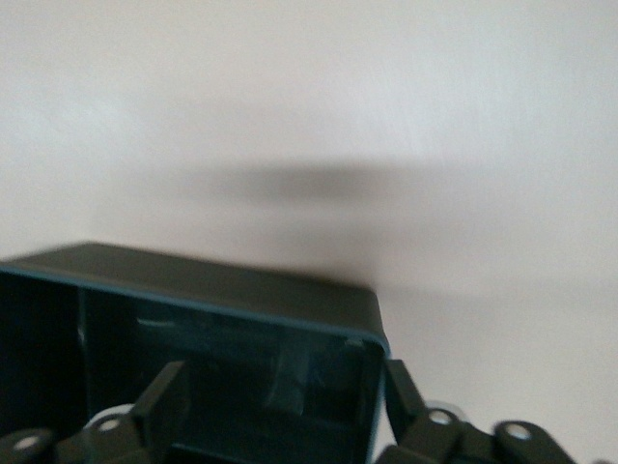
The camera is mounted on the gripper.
Q1. How far forward along the tool axis does the box near (284, 352) sit relative to the gripper's fingertips in cm? Round it. Answer in a sentence.
A1. To be level with the box near (284, 352), the gripper must still advance 18 centimetres.

